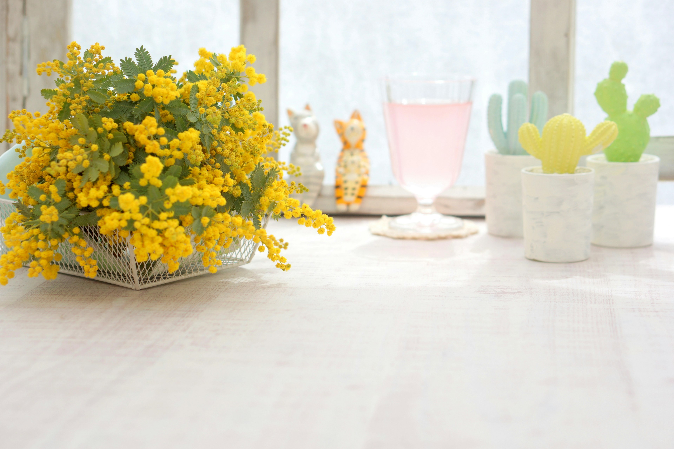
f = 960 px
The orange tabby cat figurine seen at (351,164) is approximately 1.2 inches in width.
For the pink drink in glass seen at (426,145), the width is 2.8 inches.
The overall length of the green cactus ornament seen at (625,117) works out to 3.5 inches.
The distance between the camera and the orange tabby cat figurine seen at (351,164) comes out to 38.4 inches.
